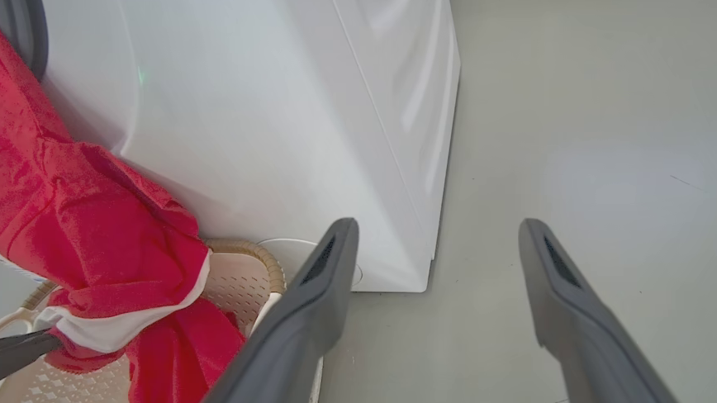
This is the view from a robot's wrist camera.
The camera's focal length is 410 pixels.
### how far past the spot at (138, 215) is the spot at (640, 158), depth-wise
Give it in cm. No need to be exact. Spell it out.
Eight centimetres

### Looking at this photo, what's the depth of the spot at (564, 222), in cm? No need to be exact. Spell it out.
Forty centimetres

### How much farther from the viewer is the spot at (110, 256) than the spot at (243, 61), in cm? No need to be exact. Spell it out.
Nine centimetres

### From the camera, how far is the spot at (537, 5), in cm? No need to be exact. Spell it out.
Sixty-five centimetres

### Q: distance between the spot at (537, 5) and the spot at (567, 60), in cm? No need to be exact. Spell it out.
Eighteen centimetres

